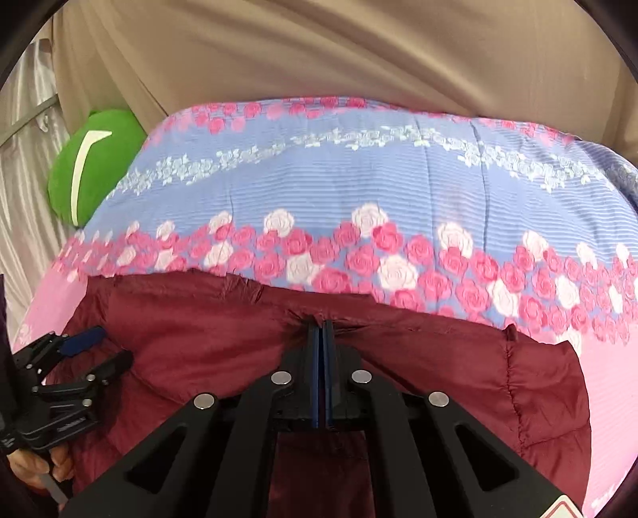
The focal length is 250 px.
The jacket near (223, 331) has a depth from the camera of 15.0 cm.
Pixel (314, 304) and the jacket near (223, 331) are 6.3 cm apart.
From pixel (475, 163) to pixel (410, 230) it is 13.8 cm.
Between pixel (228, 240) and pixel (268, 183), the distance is 8.8 cm.
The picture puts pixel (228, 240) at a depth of 27.9 cm.
